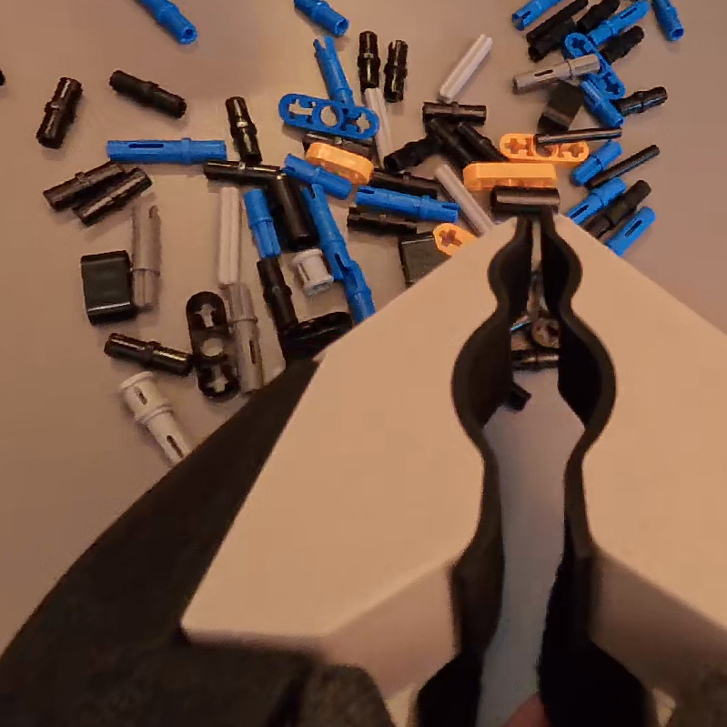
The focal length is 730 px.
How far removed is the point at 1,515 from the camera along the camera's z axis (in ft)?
0.519

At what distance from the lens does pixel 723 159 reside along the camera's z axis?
18.1cm

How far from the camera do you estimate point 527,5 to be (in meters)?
0.187

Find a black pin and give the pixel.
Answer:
[524,201]

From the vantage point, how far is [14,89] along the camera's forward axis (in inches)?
7.19
